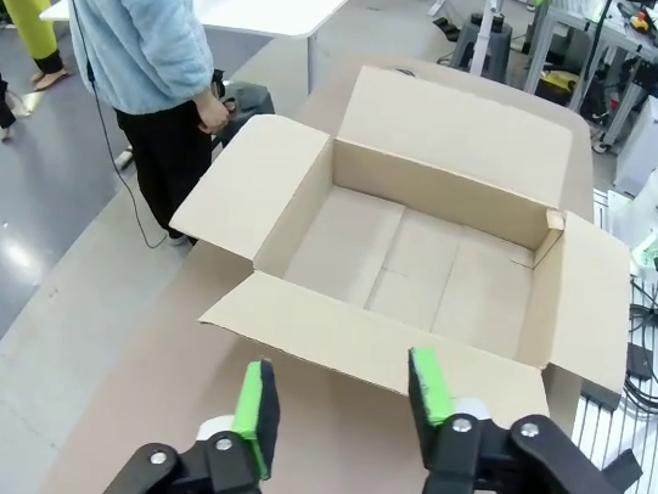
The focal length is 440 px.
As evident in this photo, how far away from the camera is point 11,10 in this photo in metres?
1.90

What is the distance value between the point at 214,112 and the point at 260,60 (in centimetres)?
174.7

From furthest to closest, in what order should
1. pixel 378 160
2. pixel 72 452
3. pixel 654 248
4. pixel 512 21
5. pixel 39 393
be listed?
1. pixel 512 21
2. pixel 39 393
3. pixel 654 248
4. pixel 378 160
5. pixel 72 452

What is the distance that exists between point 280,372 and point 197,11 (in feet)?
3.65

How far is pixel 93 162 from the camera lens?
6.468 feet

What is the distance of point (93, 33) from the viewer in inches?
32.19

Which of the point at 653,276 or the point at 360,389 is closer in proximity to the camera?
the point at 360,389

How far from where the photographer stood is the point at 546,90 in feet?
7.82

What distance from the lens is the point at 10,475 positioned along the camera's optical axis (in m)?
1.11

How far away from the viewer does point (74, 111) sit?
2217 millimetres

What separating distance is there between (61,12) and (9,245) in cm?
108.6

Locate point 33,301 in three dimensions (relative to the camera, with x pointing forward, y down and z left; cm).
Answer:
(152.5, 22.1, 121.5)

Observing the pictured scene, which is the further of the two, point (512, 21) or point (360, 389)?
point (512, 21)

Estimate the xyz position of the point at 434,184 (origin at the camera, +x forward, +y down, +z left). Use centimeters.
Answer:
(63.4, -9.2, -15.6)

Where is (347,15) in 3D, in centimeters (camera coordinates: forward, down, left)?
(313.0, -181.2, -15.7)

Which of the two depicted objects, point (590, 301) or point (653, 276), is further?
point (653, 276)

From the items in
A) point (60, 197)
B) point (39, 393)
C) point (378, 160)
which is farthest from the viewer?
point (60, 197)

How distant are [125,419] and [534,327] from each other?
0.53 m

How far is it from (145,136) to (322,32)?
2.21 meters

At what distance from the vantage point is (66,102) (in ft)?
7.47

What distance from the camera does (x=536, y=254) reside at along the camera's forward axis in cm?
62.7

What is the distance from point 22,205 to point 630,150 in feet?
10.21

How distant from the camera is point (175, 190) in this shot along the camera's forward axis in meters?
1.36
